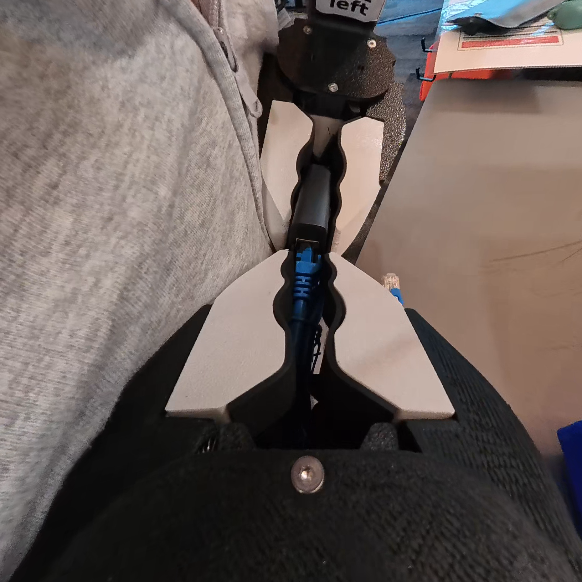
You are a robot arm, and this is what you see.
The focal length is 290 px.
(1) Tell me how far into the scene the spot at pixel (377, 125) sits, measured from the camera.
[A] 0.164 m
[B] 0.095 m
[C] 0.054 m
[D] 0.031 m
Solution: A
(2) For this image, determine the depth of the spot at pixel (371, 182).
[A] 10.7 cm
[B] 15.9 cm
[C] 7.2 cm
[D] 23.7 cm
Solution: B
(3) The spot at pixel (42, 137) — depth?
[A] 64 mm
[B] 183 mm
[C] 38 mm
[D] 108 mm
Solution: A
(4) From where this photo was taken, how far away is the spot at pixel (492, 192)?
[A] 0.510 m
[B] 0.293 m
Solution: B
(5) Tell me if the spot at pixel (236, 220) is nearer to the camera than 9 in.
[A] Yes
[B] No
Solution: A
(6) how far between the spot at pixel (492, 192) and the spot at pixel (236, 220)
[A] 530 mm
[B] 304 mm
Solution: B
